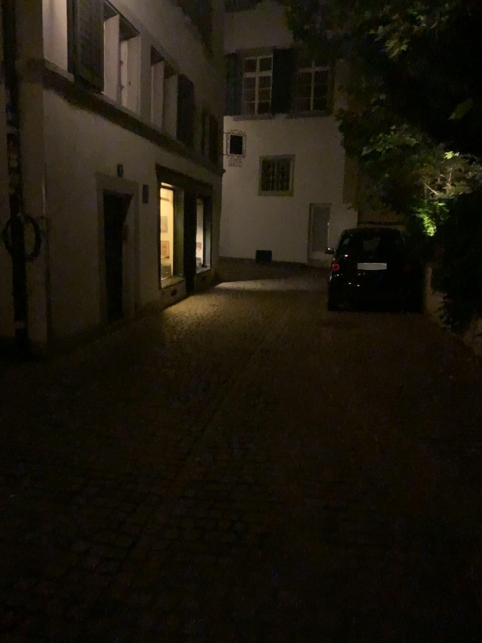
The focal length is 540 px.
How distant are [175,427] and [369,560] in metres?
1.95

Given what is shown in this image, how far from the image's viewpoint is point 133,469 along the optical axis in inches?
131

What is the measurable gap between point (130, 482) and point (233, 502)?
0.64m

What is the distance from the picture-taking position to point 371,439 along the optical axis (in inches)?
152

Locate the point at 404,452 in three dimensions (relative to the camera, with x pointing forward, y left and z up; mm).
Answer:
(3643, -1115, -935)

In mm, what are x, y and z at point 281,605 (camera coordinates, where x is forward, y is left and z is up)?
(2182, -168, -1183)

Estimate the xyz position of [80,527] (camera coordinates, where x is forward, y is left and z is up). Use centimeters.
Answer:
(269, 80, -107)

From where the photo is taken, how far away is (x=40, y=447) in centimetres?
358

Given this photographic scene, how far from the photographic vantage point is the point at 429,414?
4.37m

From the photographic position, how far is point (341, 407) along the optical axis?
4570 mm

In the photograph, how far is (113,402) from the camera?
14.9ft

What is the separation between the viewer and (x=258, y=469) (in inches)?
134

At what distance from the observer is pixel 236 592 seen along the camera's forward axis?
2236 mm

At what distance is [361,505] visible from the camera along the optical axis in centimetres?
296
